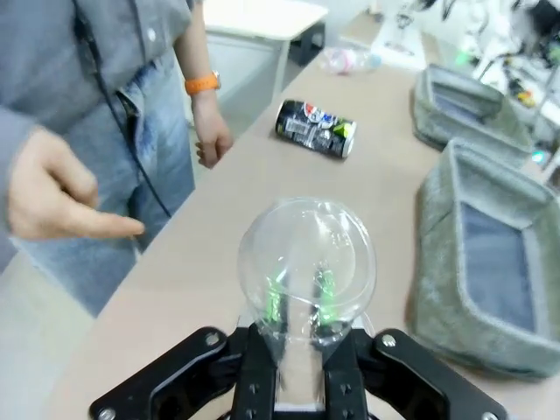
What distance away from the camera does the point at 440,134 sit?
0.488 metres

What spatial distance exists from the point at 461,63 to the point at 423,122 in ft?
5.607

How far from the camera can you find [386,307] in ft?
0.982

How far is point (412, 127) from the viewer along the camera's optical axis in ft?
1.782

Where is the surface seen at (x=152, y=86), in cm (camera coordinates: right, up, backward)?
(-16.8, 16.6, -36.2)

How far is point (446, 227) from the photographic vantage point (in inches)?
11.51

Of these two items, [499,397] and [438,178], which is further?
[438,178]

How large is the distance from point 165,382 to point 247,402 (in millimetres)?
26

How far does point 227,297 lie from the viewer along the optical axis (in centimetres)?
28.3

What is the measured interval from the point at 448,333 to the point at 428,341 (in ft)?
0.096

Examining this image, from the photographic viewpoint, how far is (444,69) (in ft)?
2.084

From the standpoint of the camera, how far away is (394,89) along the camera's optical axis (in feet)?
2.136

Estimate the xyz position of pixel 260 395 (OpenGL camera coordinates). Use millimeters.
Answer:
(-6, -50, -79)

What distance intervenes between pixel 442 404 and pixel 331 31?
3.527m

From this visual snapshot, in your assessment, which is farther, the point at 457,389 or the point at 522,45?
the point at 522,45

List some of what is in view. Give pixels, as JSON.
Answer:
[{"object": "clear plastic cup", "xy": [305, 249]}]

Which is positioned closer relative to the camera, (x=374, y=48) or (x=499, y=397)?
(x=499, y=397)

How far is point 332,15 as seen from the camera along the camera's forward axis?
2.813 m
